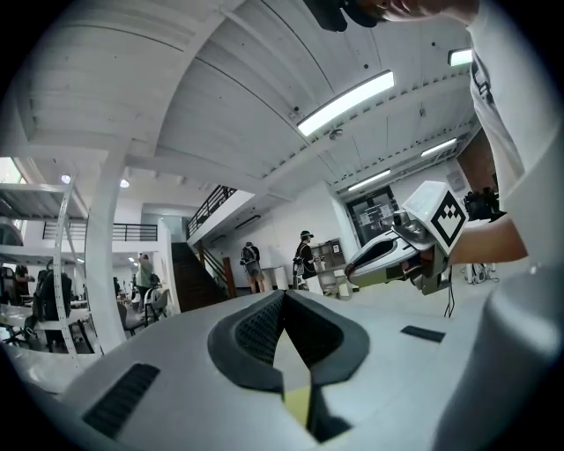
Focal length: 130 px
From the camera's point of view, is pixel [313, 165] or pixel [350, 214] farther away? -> pixel [350, 214]
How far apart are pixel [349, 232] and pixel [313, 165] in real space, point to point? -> 220 cm
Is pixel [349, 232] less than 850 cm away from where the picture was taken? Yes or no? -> yes
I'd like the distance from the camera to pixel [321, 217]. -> 333 cm
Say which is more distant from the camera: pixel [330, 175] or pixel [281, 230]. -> pixel [281, 230]
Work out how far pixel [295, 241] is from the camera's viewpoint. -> 367 cm
